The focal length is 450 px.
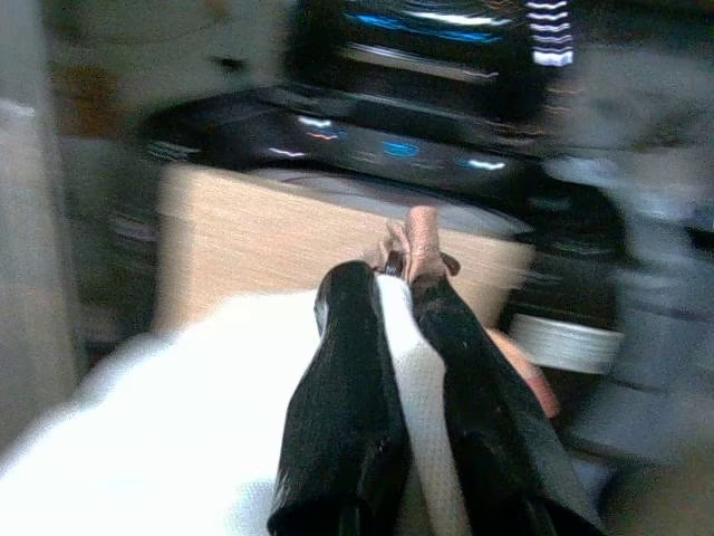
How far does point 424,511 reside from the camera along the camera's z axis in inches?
2.19

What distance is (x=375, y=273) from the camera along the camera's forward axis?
89mm

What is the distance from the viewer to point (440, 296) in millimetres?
80

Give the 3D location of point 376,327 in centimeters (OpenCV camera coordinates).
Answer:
(0.3, 1.0, 6.8)

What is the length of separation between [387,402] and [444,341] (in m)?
0.01

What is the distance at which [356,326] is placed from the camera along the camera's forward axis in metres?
0.07

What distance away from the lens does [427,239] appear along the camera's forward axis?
98 mm

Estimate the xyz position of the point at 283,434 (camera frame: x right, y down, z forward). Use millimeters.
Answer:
(-10, 23, 60)

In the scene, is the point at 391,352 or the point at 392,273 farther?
the point at 392,273

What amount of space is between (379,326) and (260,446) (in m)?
0.03

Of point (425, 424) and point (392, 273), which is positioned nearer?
point (425, 424)

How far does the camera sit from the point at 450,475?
0.185ft

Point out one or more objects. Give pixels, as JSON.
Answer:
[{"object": "dark washing machine", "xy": [446, 101]}]

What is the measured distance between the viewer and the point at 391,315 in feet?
0.24

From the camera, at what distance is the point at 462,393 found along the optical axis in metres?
0.06
